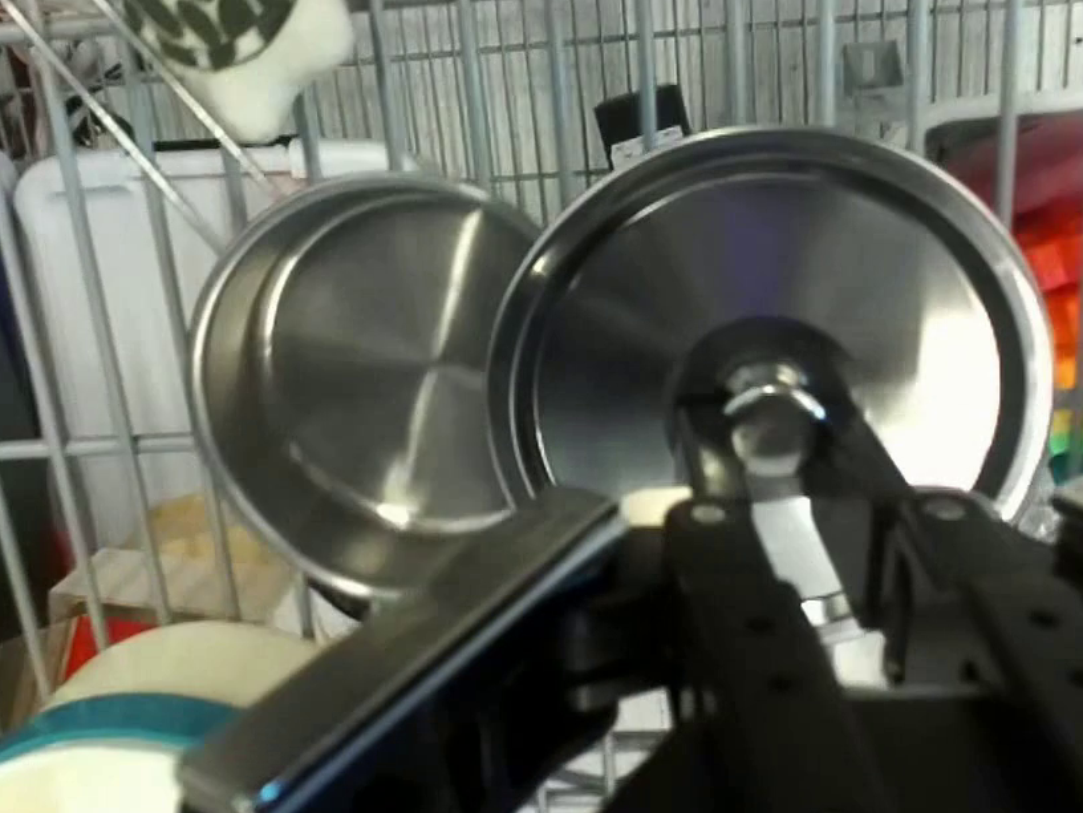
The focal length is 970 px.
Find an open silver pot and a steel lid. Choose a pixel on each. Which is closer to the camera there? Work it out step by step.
Open silver pot: pixel (357, 387), depth ≈ 21.7 cm
Steel lid: pixel (616, 279), depth ≈ 18.0 cm
Depths: 18.0 < 21.7
Answer: steel lid
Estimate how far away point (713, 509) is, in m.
0.131
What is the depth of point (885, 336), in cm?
17.7
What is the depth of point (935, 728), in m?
0.093
